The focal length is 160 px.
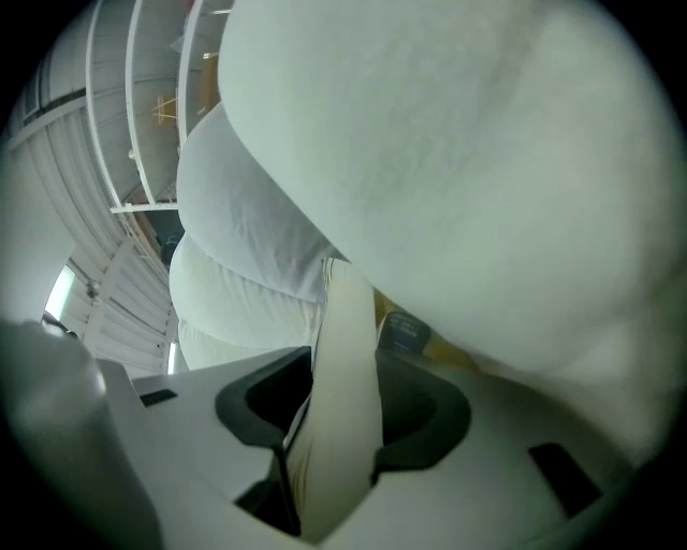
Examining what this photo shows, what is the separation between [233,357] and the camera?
0.901 feet
